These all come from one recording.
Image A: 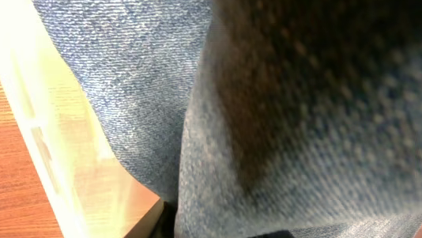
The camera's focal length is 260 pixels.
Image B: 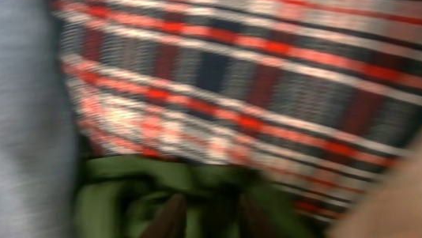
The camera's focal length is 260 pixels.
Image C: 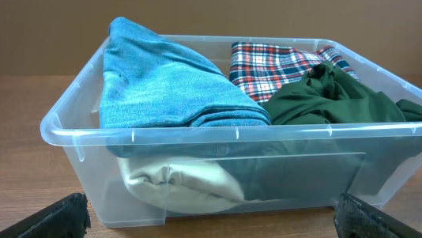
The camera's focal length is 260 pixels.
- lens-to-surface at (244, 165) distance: 23.1cm
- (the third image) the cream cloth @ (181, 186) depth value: 23.5cm
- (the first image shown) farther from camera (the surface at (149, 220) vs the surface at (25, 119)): the surface at (25, 119)
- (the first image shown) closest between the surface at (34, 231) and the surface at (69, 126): the surface at (69, 126)
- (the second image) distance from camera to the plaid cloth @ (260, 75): 11.9cm
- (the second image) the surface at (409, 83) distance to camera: 10.5cm
